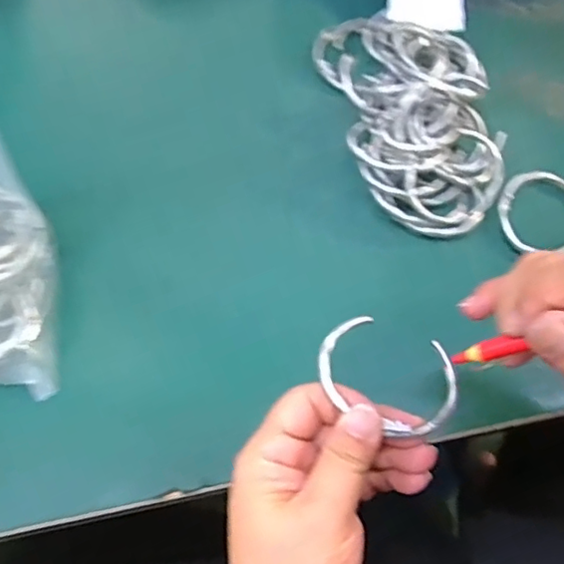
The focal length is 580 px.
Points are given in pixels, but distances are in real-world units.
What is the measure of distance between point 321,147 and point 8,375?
254 millimetres

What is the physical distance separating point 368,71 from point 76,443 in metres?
0.34

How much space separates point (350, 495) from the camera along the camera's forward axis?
233 mm

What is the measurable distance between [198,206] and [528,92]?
0.26 metres

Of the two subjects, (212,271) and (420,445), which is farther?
(212,271)

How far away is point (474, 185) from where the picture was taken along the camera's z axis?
0.39 metres

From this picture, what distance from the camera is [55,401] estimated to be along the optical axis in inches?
14.84

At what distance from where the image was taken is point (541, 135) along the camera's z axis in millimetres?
409

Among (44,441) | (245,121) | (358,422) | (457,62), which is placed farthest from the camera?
(245,121)

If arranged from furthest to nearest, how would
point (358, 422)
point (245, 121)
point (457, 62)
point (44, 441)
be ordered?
point (245, 121), point (457, 62), point (44, 441), point (358, 422)

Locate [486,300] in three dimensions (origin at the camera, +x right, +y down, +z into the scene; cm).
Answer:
(9.6, 0.9, 26.2)

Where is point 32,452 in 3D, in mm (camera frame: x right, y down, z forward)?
(-151, 106, 368)

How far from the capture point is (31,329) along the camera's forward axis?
38.1 centimetres

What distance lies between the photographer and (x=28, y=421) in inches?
14.64

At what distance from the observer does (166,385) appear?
15.52 inches

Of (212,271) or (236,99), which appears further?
(236,99)

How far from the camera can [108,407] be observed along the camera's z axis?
0.39 meters

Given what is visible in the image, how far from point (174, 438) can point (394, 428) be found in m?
0.18

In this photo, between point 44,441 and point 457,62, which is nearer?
point 44,441

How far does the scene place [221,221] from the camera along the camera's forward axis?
416mm

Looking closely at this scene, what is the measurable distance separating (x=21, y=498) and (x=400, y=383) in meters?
0.24

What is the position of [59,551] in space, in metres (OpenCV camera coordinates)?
(-0.159, 0.195, 0.426)

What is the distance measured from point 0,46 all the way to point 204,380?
308 mm
